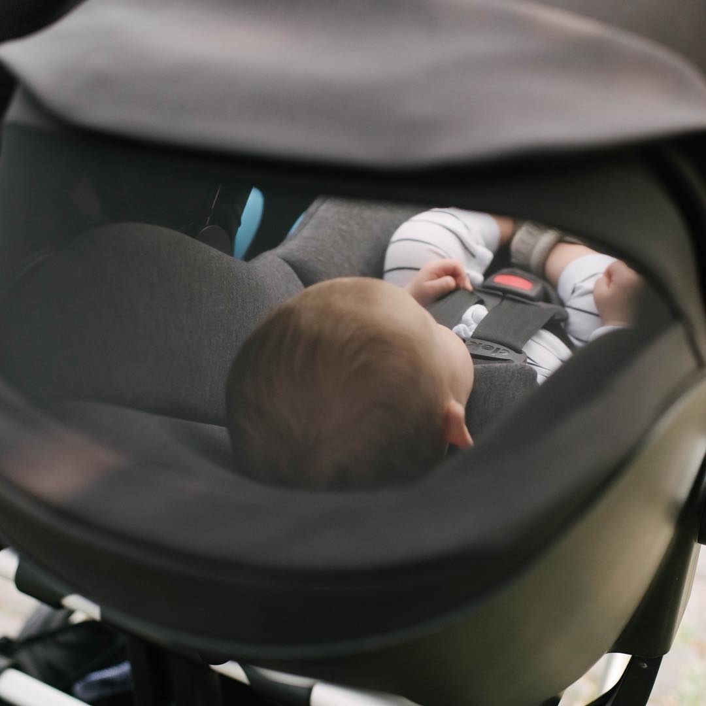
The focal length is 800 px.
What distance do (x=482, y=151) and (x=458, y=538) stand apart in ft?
0.52

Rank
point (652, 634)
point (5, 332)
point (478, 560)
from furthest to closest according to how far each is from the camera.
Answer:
point (652, 634)
point (5, 332)
point (478, 560)

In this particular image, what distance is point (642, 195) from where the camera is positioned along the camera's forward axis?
1.23 ft

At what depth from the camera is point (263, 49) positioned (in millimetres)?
382

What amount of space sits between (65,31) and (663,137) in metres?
0.32

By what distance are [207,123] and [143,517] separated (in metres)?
0.18

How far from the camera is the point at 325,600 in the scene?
1.11ft

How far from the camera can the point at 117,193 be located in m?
0.60

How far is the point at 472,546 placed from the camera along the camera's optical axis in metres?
0.32

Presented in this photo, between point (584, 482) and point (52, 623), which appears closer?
point (584, 482)

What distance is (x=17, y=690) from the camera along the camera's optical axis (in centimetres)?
80

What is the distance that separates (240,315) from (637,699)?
0.50 m

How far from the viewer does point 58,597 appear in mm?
781

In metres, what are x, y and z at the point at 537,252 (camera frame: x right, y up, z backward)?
(0.22, 0.12, -0.95)

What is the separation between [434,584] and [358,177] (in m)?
0.18

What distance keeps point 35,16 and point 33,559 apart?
0.51m

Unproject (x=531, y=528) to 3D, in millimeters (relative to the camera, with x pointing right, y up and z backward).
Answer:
(74, -73, -333)

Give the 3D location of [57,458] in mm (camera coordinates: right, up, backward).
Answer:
(-141, -50, -381)

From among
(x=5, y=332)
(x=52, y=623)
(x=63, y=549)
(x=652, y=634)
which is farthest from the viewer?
(x=52, y=623)

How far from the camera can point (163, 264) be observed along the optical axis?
621mm

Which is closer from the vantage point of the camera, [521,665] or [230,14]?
[230,14]

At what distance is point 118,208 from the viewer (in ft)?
2.00

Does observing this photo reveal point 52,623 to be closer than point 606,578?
No
